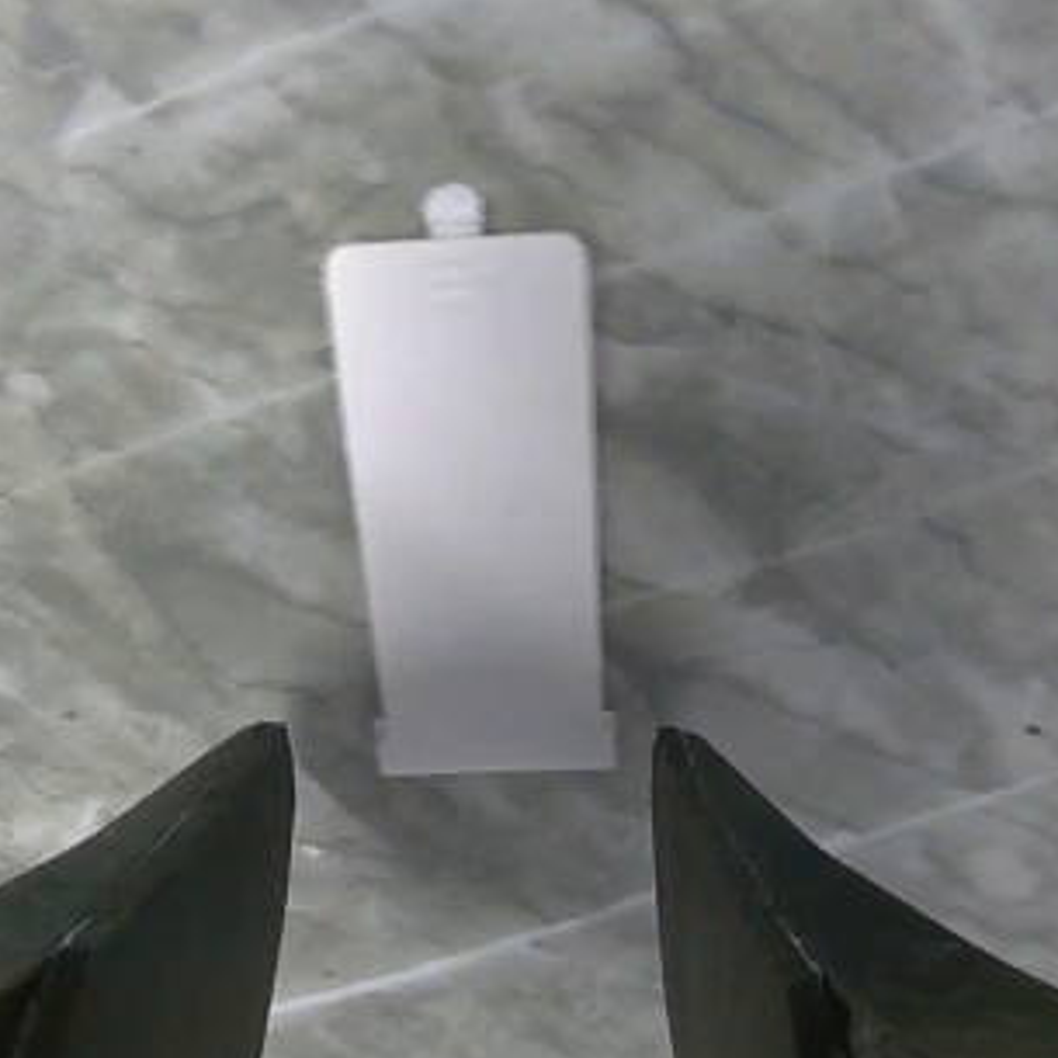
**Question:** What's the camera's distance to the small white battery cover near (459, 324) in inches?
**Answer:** 5.1 inches

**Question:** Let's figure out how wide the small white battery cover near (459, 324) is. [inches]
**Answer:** 1.0 inches

